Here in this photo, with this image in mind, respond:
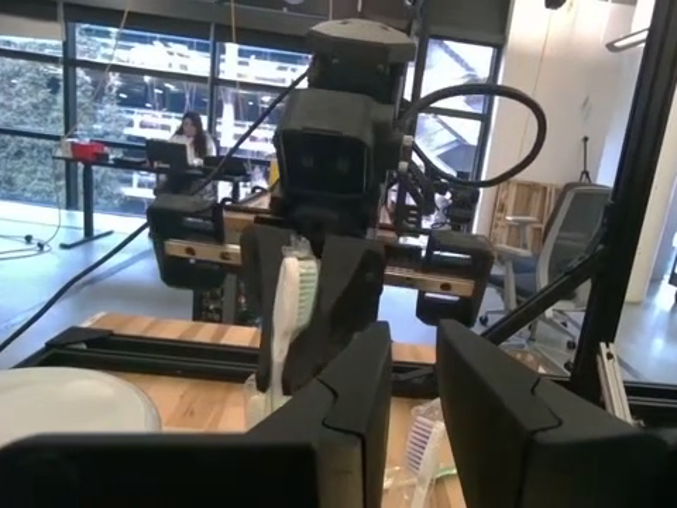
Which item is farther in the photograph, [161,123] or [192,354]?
[161,123]

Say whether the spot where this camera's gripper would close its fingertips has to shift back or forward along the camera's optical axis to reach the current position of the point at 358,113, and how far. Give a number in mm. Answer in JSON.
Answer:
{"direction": "forward", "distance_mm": 119}

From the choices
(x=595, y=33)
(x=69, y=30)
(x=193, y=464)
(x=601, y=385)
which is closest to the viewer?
(x=193, y=464)

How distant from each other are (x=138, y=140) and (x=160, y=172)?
608 mm

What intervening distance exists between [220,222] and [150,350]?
1.598ft

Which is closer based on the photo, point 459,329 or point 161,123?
point 459,329

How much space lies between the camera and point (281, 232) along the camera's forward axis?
0.233 metres

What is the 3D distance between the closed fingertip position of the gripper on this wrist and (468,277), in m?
0.140

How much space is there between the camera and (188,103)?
4.091m

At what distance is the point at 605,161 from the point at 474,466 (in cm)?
457.4

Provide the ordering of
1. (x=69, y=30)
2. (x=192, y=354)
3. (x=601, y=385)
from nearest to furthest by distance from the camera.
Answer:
(x=601, y=385) → (x=192, y=354) → (x=69, y=30)

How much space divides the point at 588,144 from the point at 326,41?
14.421ft

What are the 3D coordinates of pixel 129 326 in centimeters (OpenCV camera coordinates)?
(-33.3, 11.7, 75.5)

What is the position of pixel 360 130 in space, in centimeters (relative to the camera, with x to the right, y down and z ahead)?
(1.1, -5.9, 22.0)

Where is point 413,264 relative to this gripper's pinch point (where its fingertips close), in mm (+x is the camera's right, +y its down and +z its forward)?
(22, -14, 137)

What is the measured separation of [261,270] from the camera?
0.222 m

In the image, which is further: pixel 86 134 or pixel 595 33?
pixel 86 134

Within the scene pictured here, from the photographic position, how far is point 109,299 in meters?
3.075

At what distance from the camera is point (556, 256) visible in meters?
2.182

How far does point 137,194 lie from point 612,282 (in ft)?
13.759

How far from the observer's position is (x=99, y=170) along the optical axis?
13.529ft

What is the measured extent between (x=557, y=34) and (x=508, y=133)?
89.4 cm

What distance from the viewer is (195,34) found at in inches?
156.13

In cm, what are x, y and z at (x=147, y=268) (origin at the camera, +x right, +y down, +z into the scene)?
(-153.3, 12.1, 380.6)

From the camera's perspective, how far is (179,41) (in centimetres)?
398.4

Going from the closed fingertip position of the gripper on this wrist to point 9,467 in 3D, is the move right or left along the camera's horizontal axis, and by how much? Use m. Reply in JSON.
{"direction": "left", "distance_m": 0.044}

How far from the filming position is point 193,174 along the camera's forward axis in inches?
145.82
